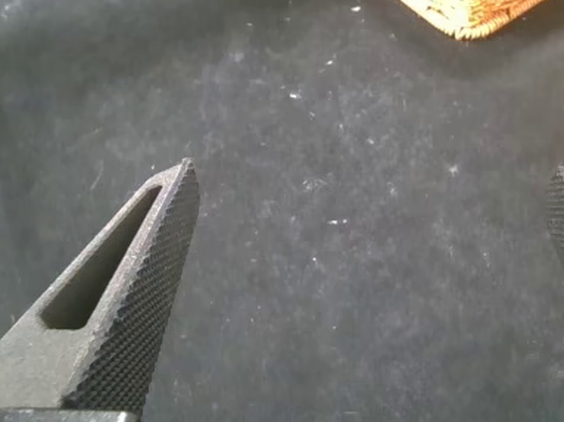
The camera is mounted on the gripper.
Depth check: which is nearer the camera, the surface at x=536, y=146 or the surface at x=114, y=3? surface at x=536, y=146
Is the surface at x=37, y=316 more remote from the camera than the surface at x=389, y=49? no
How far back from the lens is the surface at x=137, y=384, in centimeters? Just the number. 9.4
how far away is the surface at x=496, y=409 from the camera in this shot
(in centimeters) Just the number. 20.3
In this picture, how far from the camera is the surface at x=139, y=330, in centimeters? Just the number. 9.4
